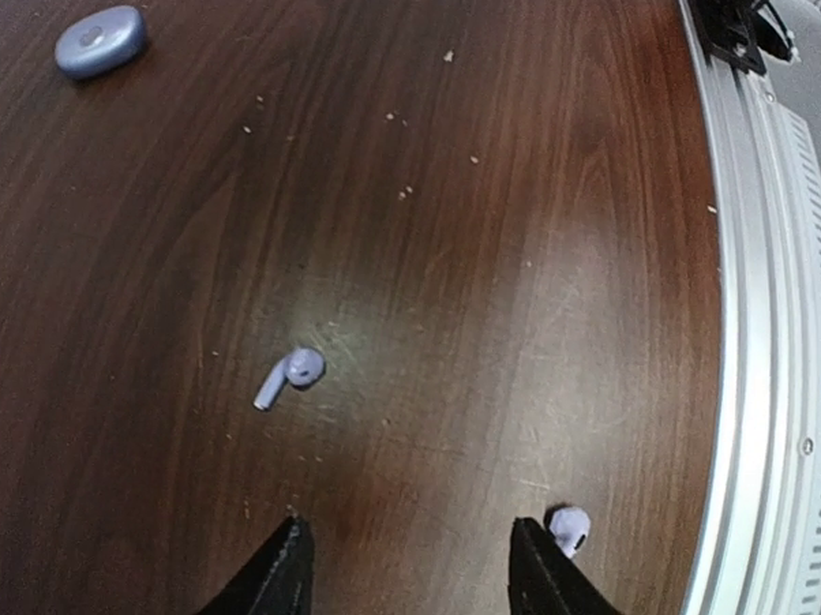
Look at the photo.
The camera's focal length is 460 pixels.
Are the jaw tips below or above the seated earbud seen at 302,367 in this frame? Below.
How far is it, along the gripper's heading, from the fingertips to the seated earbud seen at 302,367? About 8.9 centimeters.
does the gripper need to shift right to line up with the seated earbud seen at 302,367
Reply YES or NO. NO.
